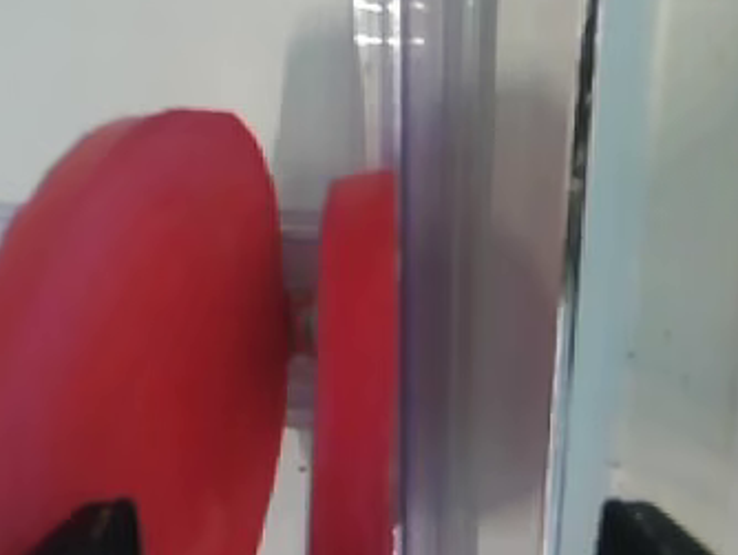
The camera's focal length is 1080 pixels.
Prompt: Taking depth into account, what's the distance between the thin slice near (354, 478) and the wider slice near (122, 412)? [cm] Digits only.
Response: 2.8

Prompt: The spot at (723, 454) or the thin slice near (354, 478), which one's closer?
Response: thin slice near (354, 478)

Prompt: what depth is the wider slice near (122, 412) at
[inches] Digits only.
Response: 4.6

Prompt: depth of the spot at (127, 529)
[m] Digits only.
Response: 0.108

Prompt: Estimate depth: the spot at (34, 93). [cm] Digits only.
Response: 18.2

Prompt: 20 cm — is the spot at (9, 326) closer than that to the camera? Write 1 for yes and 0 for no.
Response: 1

